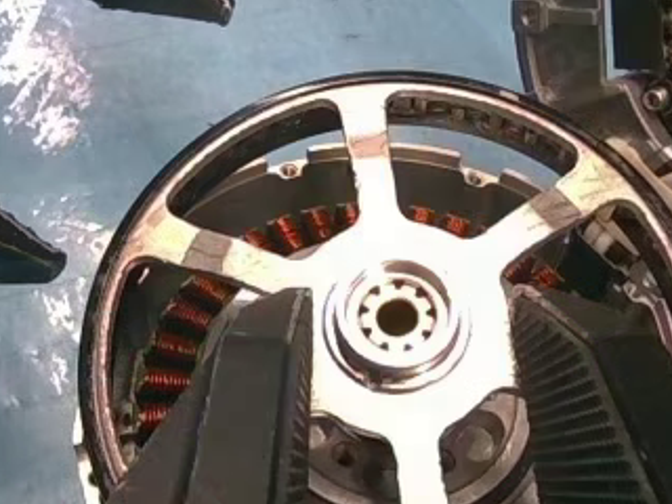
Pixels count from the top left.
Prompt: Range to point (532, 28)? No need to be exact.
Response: 14 centimeters.

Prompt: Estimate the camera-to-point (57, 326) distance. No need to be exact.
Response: 17 centimeters.

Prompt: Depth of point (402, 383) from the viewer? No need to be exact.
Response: 10 centimeters.

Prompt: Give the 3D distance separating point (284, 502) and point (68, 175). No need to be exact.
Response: 14 centimeters.

